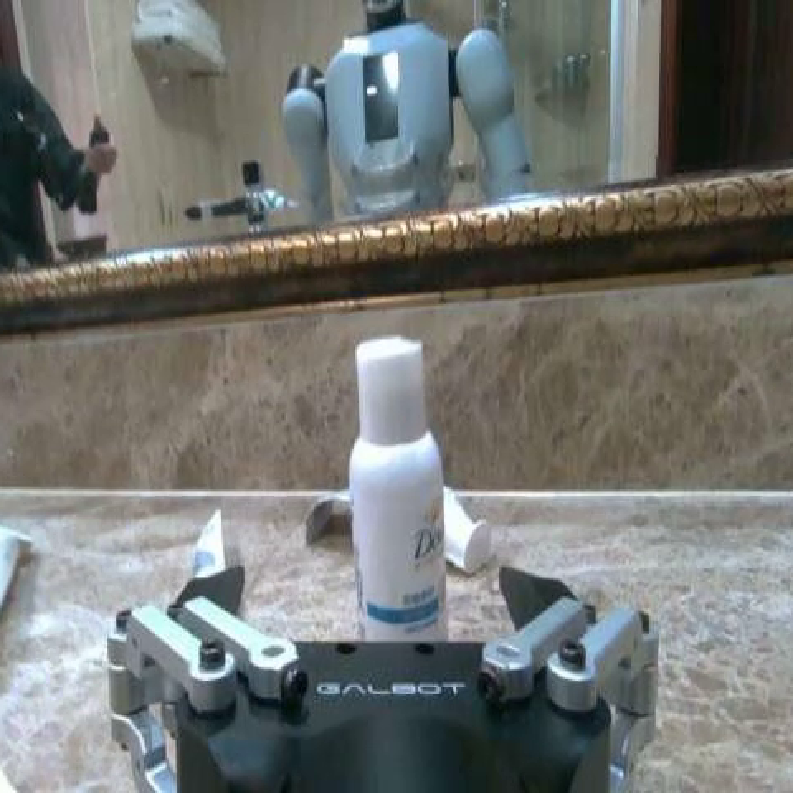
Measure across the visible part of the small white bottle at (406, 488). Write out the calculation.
Physical size ≈ 3.6 cm
Edge pixels: (351, 490), (442, 488)
Apparent size = √((442 - 351)² + (490 - 488)²) = 91 px
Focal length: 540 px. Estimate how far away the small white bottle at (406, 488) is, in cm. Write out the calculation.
Depth = focal length × physical size / apparent size = 540 × 3.6 / 91 = 21.4 cm
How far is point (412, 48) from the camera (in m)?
1.09
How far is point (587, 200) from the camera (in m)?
0.39
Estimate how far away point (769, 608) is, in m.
0.29
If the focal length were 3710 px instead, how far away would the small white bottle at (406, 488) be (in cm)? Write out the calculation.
Depth = focal length × physical size / apparent size = 3710 × 3.6 / 91 = 146.8 cm
